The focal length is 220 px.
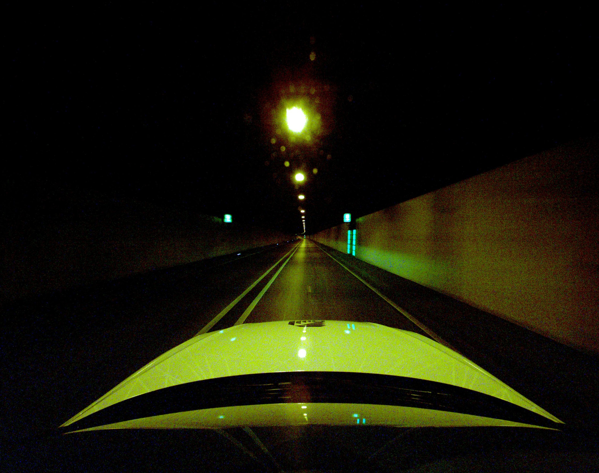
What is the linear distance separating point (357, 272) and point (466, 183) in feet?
18.9

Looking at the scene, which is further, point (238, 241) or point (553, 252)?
point (238, 241)

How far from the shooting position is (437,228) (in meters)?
5.73

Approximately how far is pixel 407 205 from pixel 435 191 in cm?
169

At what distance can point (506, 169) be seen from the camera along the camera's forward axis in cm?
381

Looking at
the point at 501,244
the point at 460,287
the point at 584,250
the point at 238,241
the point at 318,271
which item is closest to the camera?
the point at 584,250

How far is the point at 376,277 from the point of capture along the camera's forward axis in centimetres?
792

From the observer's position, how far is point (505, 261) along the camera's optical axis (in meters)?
3.77

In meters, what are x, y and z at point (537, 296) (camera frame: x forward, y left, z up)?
(3.22, -3.37, -0.87)

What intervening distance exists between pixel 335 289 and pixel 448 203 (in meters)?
3.65

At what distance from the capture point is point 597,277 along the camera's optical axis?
258cm

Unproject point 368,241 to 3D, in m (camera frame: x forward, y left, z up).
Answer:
(11.98, -3.48, -0.31)

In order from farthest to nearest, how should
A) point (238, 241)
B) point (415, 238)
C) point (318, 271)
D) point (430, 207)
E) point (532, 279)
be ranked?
point (238, 241), point (318, 271), point (415, 238), point (430, 207), point (532, 279)

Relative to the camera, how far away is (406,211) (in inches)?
298

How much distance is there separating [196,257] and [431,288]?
1166 centimetres

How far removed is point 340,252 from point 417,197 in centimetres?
1496

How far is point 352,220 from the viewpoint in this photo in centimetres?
1628

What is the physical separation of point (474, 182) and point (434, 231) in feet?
5.44

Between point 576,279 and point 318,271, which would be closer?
point 576,279

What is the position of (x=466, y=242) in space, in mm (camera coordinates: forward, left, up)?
(4693, -3399, -153)

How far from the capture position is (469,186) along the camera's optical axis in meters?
4.65

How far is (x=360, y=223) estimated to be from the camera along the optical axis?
45.4 ft

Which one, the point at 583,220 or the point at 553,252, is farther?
the point at 553,252
